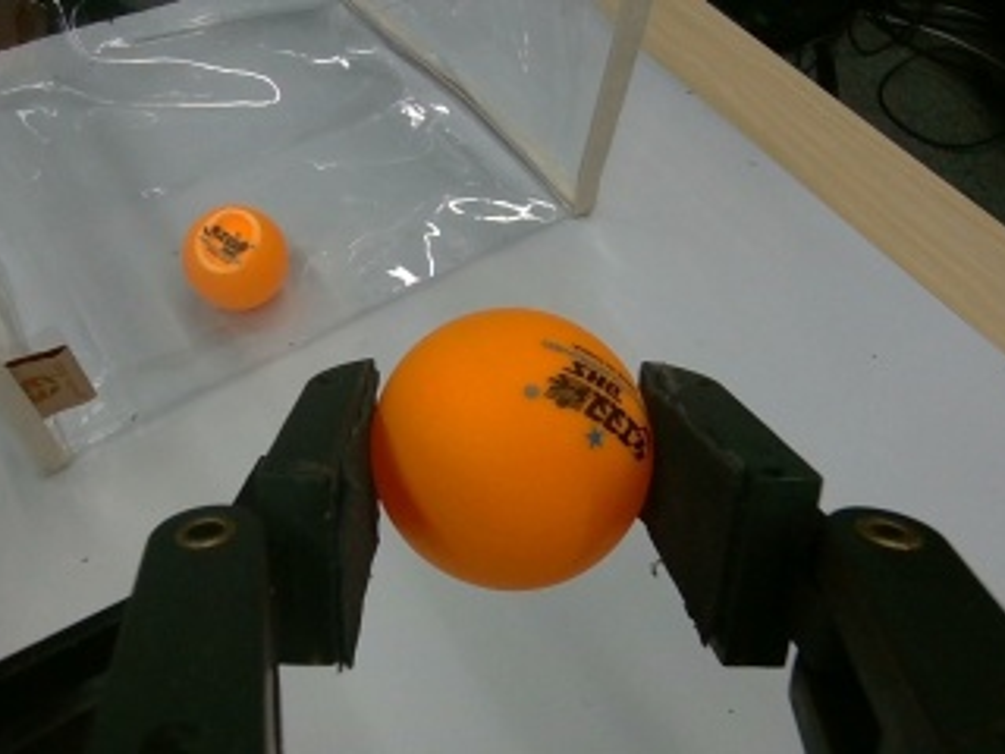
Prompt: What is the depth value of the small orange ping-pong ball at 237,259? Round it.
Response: about 10 in

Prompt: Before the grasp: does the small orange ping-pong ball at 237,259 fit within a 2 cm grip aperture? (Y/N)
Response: N

